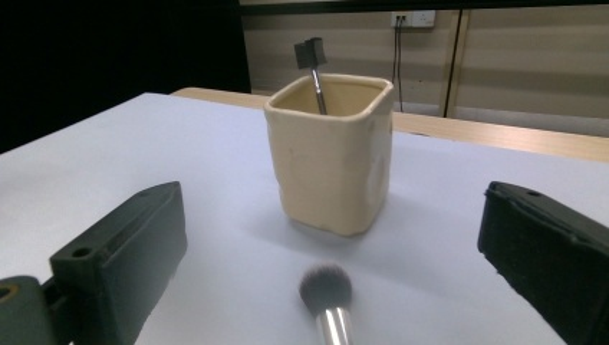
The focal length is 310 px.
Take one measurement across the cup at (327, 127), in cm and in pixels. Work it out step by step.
Real size ≈ 13.0 cm
Opposite edges: (324, 228), (329, 73)
Size in pixels = √((329 − 324)² + (228 − 73)²) = 155 px
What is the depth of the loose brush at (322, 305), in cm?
20.4
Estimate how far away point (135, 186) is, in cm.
35.7
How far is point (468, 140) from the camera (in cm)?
39.9
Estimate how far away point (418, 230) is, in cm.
25.5
